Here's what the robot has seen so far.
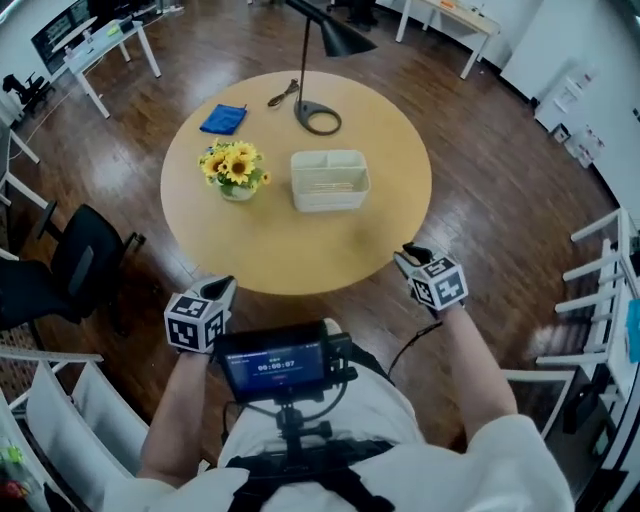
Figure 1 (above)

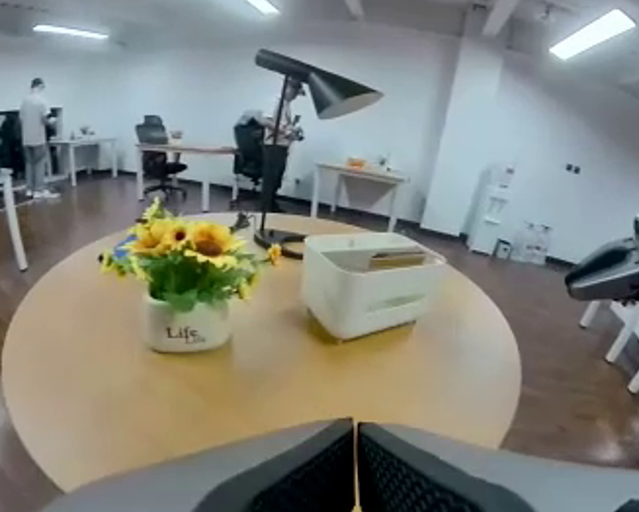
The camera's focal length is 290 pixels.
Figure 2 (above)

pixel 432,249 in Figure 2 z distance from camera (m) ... 3.21
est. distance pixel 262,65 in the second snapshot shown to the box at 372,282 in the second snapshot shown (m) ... 0.57
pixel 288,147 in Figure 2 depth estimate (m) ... 3.60
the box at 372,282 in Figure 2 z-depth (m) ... 0.38
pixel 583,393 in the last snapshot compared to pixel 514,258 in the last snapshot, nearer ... pixel 583,393 in the last snapshot
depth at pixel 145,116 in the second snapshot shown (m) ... 3.69
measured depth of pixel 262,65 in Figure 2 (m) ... 0.62
